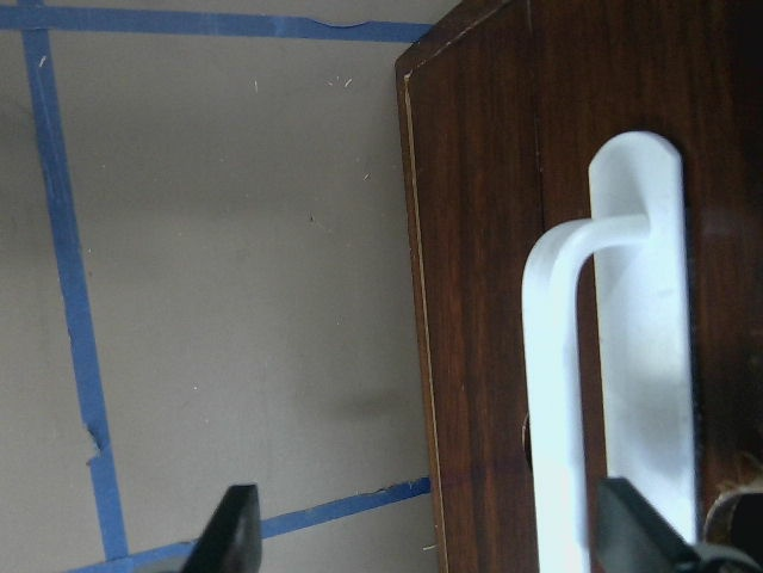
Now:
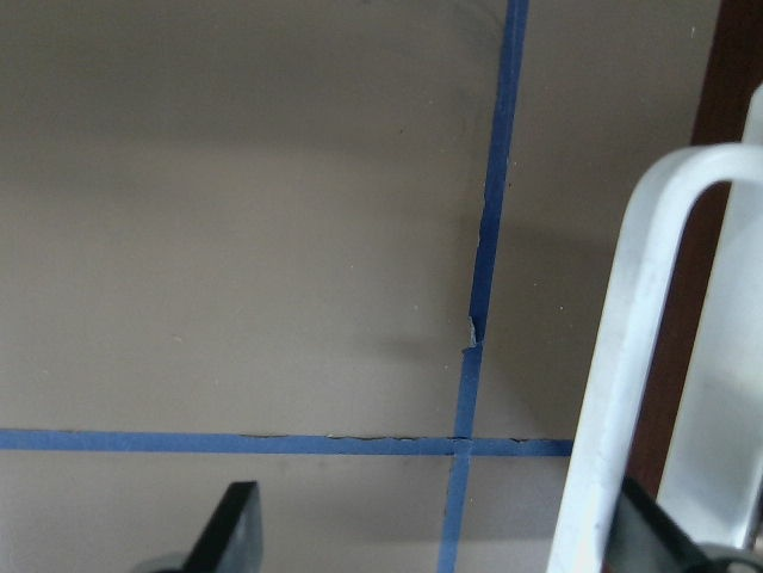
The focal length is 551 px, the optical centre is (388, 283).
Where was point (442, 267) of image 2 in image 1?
[33, 378]
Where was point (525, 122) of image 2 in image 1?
[88, 205]
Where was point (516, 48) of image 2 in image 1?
[54, 132]
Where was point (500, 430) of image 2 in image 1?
[162, 535]
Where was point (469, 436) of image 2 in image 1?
[125, 553]
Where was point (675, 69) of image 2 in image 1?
[248, 124]
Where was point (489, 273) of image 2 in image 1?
[94, 371]
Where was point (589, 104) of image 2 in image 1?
[160, 174]
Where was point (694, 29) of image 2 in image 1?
[256, 82]
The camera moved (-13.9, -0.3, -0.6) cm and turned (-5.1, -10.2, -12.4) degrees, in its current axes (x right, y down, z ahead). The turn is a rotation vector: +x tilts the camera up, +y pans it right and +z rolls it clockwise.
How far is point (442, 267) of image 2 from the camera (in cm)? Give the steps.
Same point in image 1: (33, 378)
Lens distortion: small
Corrected for the turn = (33, 378) rotated by (5.1, 10.2, 12.4) degrees = (154, 261)
Disparity in x = 154 - 442 = -288 px
Pixels from centre = 154 - 388 = -234 px
Depth = (focal length * move right - pixels from centre * move ahead) / disparity = (551 * (-13.9) - (-234) * (-0.6)) / (-288) = (-7658.9 - 140.4) / (-288) = -7799.3 / (-288) = 27.1 cm
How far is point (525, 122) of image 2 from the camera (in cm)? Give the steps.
Same point in image 1: (88, 205)
Lens distortion: small
Corrected for the turn = (88, 205) rotated by (5.1, 10.2, 12.4) degrees = (227, 112)
Disparity in x = 227 - 525 = -298 px
Pixels from centre = 227 - 388 = -161 px
Depth = (focal length * move right - pixels from centre * move ahead) / disparity = (551 * (-13.9) - (-161) * (-0.6)) / (-298) = (-7658.9 - 96.6) / (-298) = -7755.5 / (-298) = 26.0 cm
